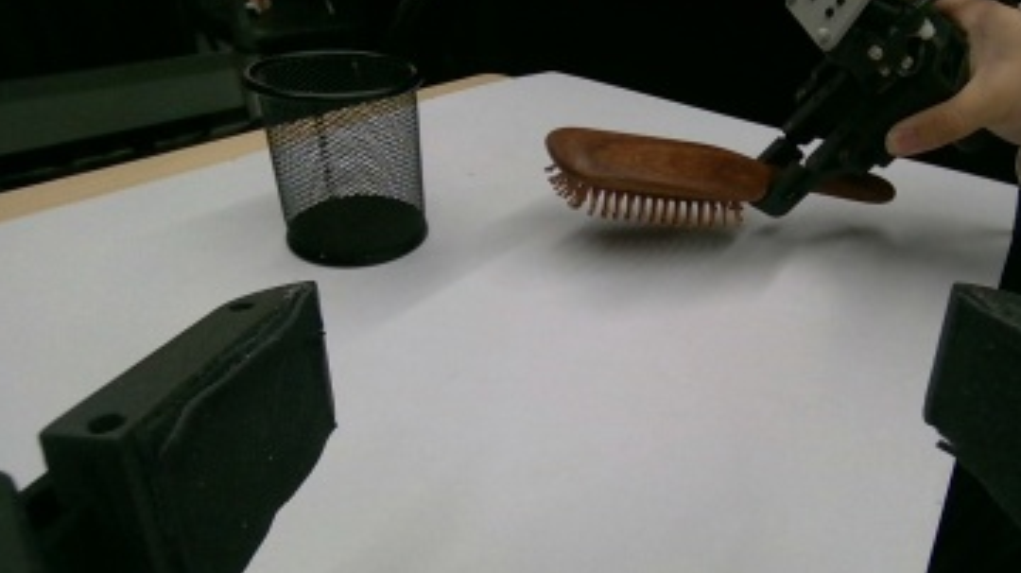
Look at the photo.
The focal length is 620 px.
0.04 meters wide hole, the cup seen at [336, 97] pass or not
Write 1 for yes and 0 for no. 0
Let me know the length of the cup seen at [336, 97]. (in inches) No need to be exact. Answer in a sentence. Based on the photo, the length of the cup seen at [336, 97] is estimated at 5 inches.
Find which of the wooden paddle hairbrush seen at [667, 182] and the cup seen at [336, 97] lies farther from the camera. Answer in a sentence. Of the wooden paddle hairbrush seen at [667, 182] and the cup seen at [336, 97], the one sitting further away is the wooden paddle hairbrush.
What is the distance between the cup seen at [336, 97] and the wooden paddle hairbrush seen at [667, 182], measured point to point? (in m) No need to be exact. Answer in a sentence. Measured point to point, the cup seen at [336, 97] and the wooden paddle hairbrush seen at [667, 182] are 0.19 meters apart.
